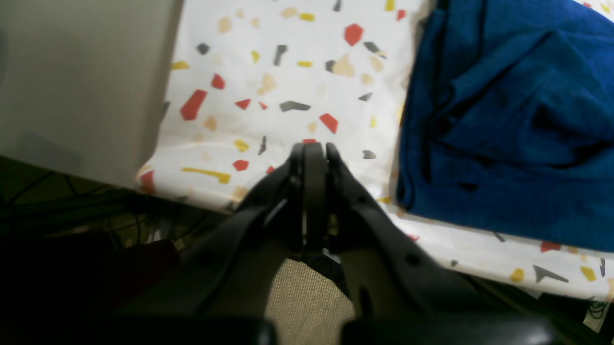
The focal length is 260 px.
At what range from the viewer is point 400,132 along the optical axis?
0.567 ft

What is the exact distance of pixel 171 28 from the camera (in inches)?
6.79

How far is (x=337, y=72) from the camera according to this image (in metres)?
0.172

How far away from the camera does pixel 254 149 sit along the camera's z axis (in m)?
0.170

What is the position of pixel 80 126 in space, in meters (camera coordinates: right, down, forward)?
(-0.157, -0.033, 0.175)

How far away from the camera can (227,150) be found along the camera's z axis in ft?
0.548

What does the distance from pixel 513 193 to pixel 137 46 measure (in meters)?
0.260

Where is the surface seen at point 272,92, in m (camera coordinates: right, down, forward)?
(-0.025, -0.054, 0.171)

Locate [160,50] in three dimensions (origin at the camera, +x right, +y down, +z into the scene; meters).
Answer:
(-0.100, -0.084, 0.173)

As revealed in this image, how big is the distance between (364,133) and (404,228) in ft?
0.214

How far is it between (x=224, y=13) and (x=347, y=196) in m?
0.149

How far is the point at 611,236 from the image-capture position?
0.529 feet

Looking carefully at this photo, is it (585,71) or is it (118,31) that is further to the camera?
(118,31)

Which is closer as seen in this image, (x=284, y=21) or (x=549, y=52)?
(x=549, y=52)

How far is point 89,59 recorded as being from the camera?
0.174 m

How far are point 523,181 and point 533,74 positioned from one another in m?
0.063

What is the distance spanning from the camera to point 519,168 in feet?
0.510

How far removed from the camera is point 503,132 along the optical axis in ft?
0.467

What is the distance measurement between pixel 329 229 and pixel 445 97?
0.362 feet

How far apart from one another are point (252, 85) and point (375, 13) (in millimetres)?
94

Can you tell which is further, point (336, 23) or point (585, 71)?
point (336, 23)
